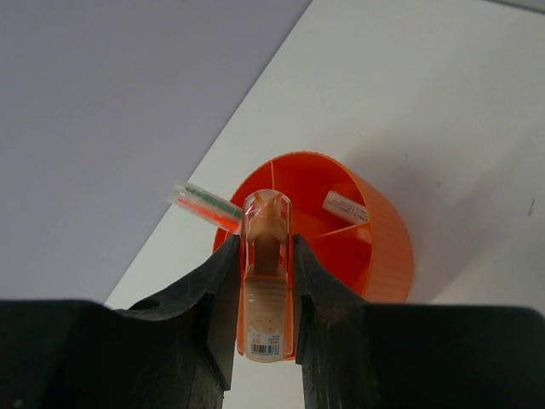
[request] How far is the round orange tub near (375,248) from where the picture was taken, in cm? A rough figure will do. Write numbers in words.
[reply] Twenty centimetres.
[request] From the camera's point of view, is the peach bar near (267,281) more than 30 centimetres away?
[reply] Nope.
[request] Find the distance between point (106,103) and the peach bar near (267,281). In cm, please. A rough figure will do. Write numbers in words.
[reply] Thirty-six centimetres.
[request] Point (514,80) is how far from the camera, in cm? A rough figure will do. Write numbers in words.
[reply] Twenty-six centimetres.
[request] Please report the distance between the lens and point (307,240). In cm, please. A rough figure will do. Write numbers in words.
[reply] Twenty-two centimetres.
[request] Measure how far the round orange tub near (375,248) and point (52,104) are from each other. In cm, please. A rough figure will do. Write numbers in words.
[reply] Thirty-nine centimetres.
